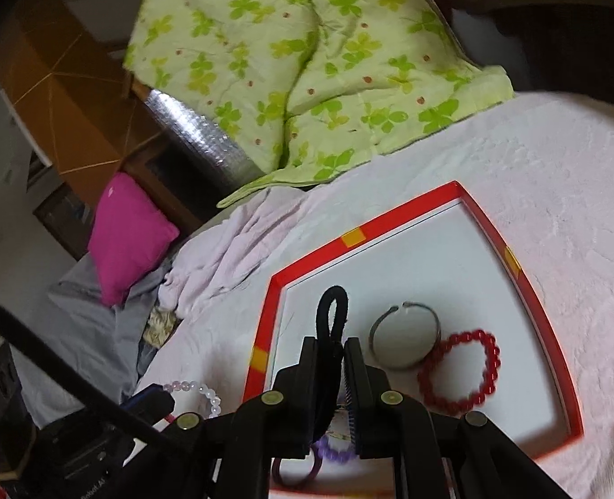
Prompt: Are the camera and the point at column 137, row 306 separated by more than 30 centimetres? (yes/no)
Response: yes

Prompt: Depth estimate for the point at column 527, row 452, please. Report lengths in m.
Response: about 0.088 metres

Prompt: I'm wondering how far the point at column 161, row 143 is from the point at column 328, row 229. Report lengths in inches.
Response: about 34.1 inches

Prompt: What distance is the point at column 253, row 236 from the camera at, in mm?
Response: about 539 millimetres

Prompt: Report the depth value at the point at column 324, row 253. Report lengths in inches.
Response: about 13.5 inches

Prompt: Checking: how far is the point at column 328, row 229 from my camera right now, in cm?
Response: about 44.1 centimetres

